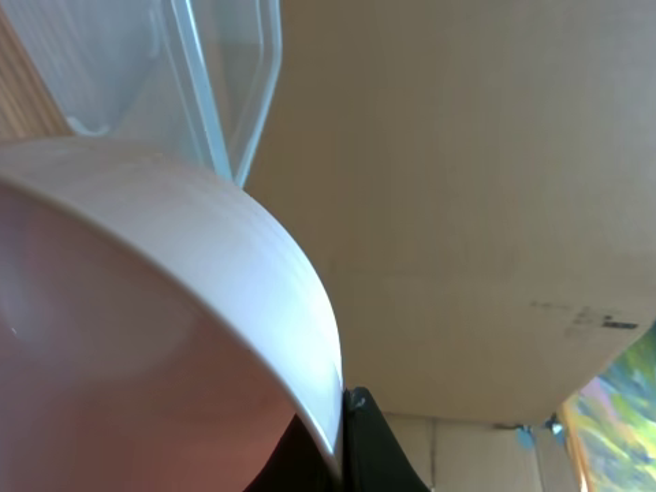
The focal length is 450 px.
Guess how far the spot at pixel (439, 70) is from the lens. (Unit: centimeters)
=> About 50.9 cm
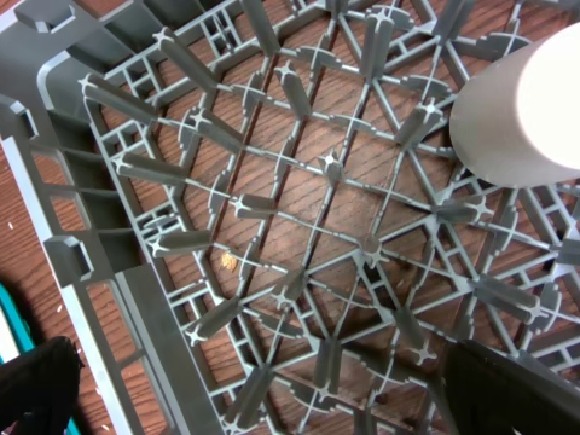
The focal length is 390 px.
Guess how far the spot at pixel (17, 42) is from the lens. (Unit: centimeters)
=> About 23.0 cm
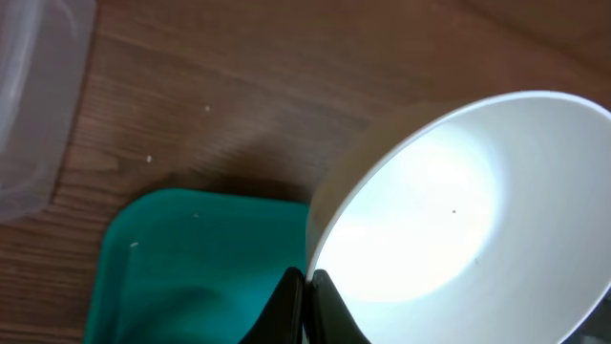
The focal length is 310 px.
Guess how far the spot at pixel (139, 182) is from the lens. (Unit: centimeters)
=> About 23.0 cm
